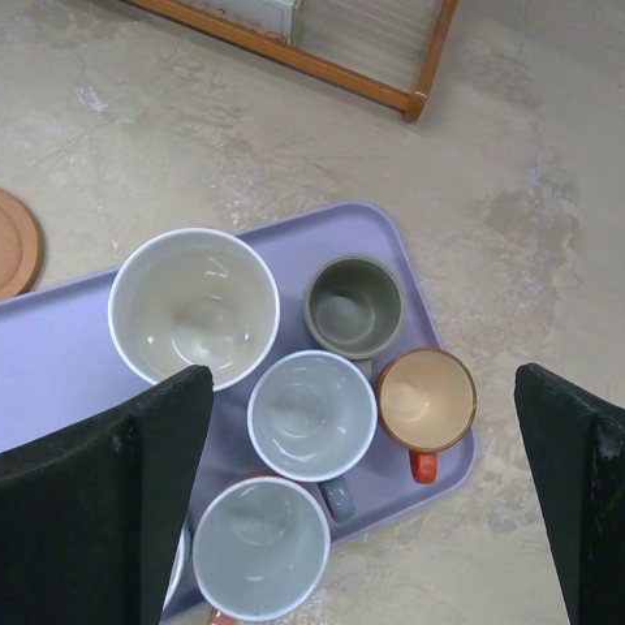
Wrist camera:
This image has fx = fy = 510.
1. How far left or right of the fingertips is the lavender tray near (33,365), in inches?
left by 8.4 in
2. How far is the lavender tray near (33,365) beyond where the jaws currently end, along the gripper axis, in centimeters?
around 9.9 cm
